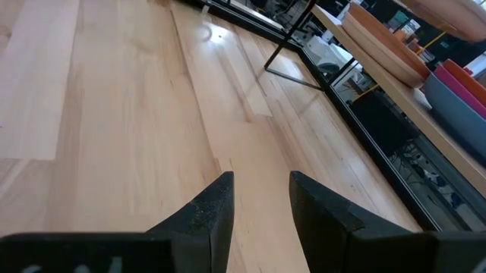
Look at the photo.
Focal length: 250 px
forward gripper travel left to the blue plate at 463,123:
6.6 in
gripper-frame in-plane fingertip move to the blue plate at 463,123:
9.4 in right / 1.0 in down
